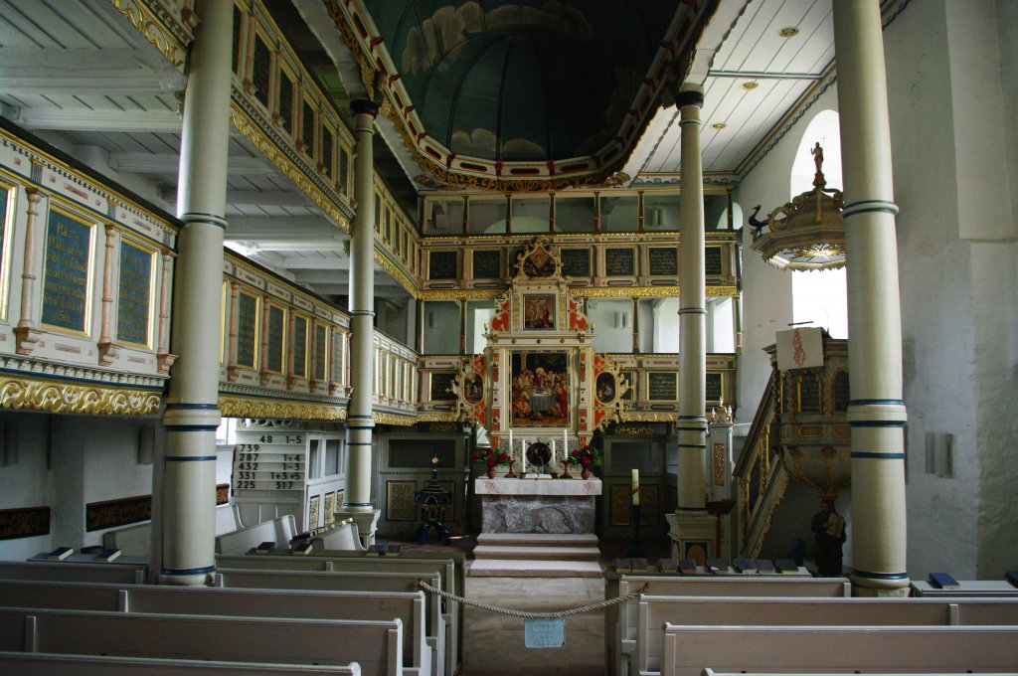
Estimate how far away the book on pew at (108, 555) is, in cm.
637.5
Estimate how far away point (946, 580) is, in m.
5.527
